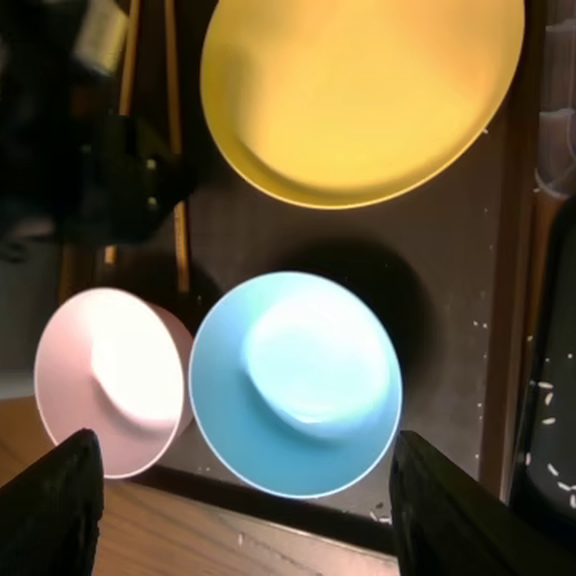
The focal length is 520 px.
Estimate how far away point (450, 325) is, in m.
0.29
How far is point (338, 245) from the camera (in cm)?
31.4
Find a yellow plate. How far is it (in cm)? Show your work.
Pixel: (357, 85)
Endpoints: (204, 104), (500, 104)
Span in the image = 500 - 204 = 296 px
Real span: about 17.4 cm
Distance = focal length * real span / span in the image = 520 * 17.4 / 296 = 30.6 cm
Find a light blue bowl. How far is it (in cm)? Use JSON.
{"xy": [293, 370], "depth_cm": 32.0}
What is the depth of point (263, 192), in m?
0.34
